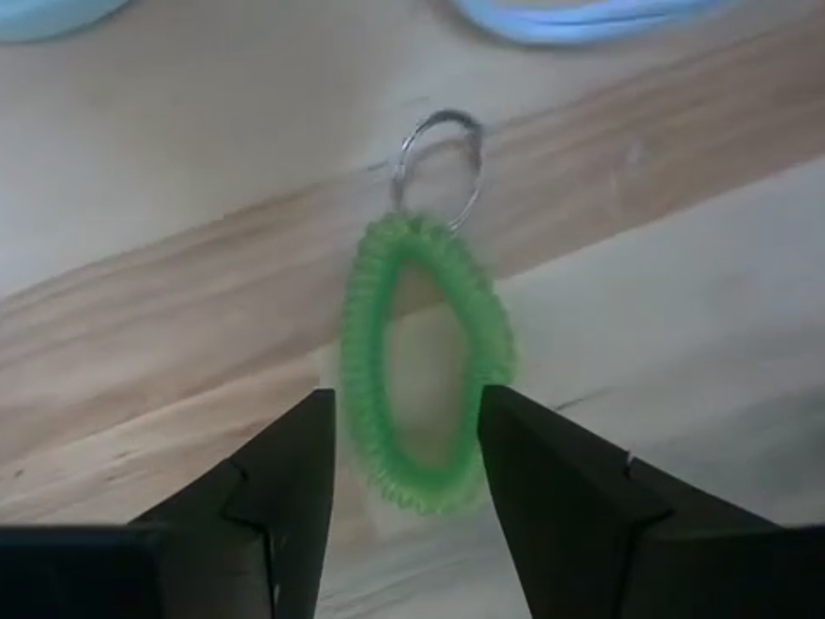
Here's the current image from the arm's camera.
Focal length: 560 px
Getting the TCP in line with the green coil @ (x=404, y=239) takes 0.2cm to the left and 3.0cm up.
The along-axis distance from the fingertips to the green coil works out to 1.9cm.
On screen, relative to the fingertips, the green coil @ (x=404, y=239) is higher.
